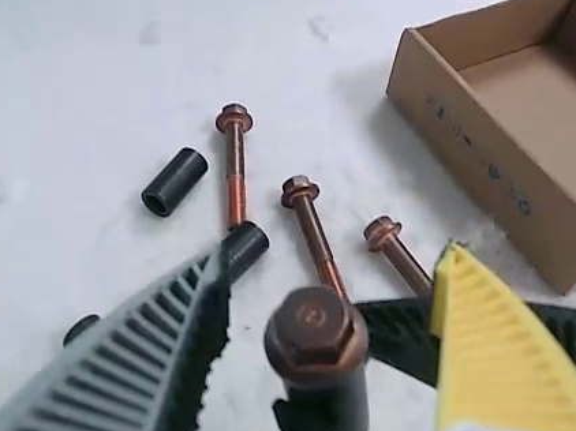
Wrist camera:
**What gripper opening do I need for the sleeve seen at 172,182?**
approximately 0.017 meters

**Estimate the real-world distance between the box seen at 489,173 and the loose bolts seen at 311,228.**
approximately 0.095 meters

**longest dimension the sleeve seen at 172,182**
approximately 0.037 meters

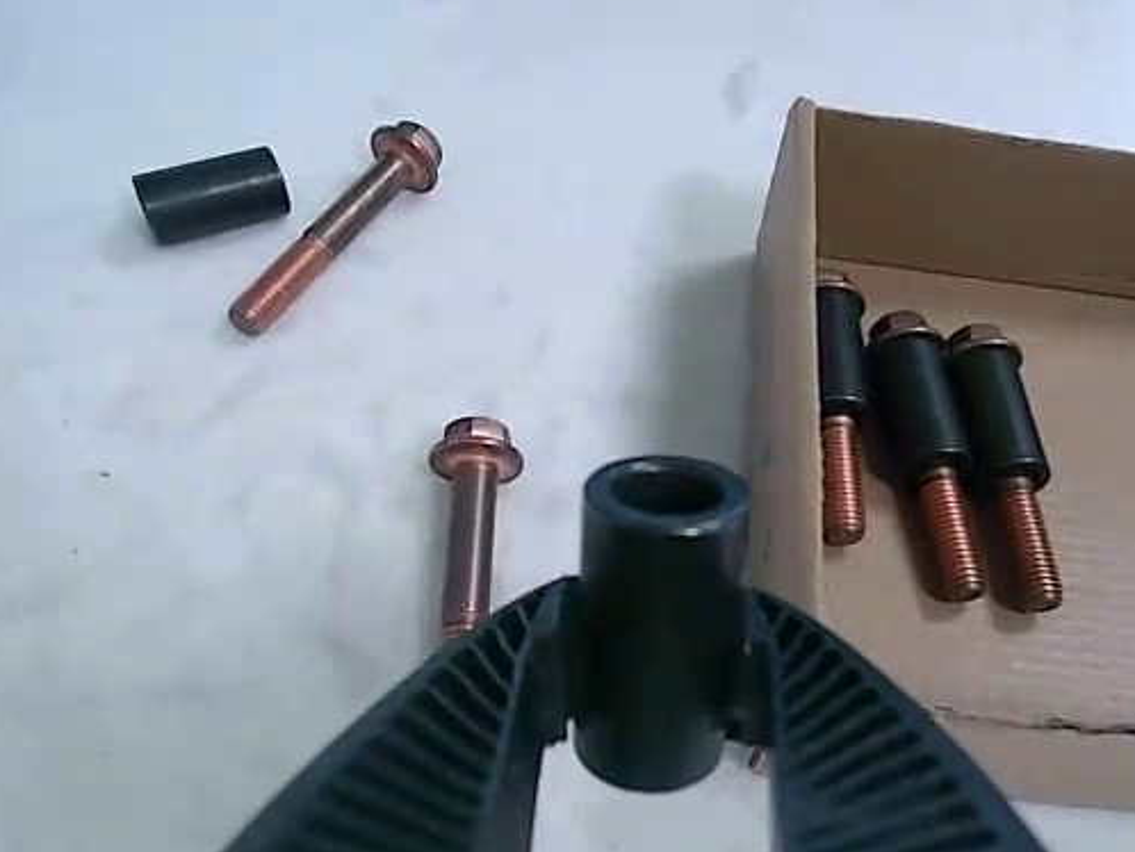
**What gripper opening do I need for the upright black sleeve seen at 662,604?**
approximately 0.021 meters

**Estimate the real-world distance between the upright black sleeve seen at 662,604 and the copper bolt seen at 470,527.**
approximately 0.132 meters

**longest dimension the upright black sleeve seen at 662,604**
approximately 0.043 meters

